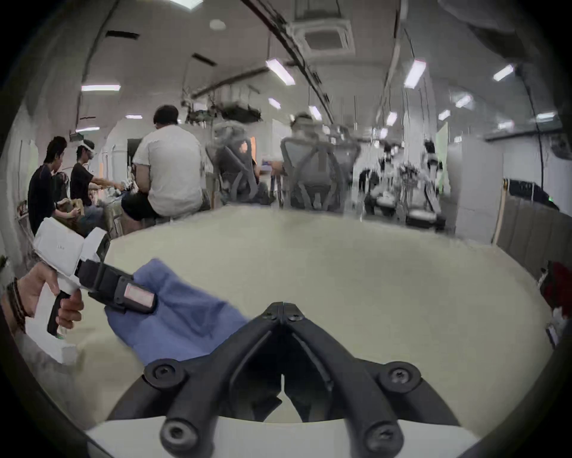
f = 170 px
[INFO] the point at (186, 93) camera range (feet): 14.4
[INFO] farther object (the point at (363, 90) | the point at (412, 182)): point at (363, 90)
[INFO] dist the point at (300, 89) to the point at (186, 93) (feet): 14.7
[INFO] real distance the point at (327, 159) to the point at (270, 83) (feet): 22.4
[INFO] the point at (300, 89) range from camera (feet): 17.0
